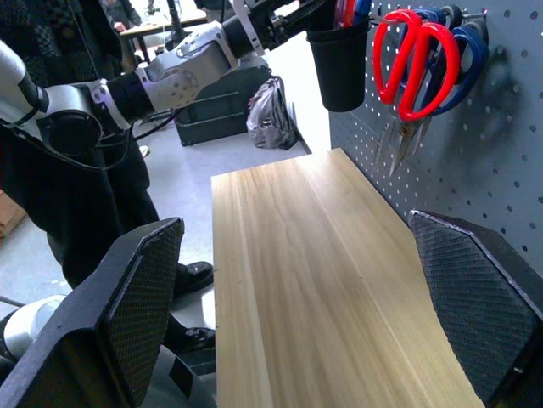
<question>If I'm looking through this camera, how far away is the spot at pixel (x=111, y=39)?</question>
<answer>about 77.9 cm</answer>
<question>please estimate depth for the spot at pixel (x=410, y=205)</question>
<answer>about 48.8 cm</answer>
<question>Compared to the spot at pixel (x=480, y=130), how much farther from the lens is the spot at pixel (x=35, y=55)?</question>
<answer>about 36.1 cm</answer>
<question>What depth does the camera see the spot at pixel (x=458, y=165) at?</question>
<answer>about 33.2 cm</answer>
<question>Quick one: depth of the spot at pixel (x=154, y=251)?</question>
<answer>about 8.0 cm</answer>
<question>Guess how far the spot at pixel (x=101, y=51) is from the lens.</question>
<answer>about 77.8 cm</answer>
